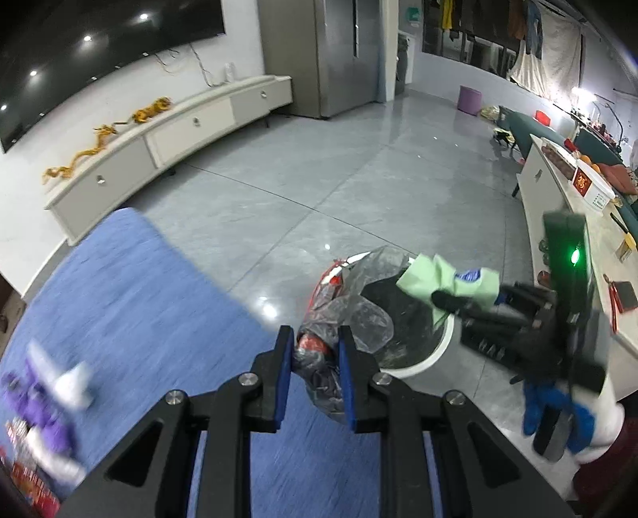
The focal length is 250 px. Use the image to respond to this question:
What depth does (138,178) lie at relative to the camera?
0.998m

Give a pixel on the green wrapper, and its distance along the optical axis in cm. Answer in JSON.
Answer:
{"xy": [443, 279], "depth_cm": 21.6}

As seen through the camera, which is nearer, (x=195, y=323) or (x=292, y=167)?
(x=195, y=323)

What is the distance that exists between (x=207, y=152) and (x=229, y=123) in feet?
0.846

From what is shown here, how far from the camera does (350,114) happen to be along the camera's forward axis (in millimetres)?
1800

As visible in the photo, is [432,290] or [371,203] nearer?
[432,290]

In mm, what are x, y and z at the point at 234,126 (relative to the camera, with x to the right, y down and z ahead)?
(-536, -939, 1364)

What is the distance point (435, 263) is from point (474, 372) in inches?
21.63

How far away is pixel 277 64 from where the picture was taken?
4.684 ft

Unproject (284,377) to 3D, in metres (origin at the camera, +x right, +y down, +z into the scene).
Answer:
(-0.012, 0.042, 0.088)

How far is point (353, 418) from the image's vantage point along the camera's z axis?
6.6 centimetres

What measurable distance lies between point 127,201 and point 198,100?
76.2 cm

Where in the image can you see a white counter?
[585, 229]

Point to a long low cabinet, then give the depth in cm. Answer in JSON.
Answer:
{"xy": [160, 148], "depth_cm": 102.2}

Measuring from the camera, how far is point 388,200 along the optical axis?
101.3 cm

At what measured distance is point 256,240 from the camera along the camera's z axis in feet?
2.912

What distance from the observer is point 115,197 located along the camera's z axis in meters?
0.923

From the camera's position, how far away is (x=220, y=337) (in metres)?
0.166

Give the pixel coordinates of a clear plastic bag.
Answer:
(351, 315)

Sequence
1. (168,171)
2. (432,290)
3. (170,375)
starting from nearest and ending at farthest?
(170,375) < (432,290) < (168,171)

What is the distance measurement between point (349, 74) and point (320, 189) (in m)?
1.335
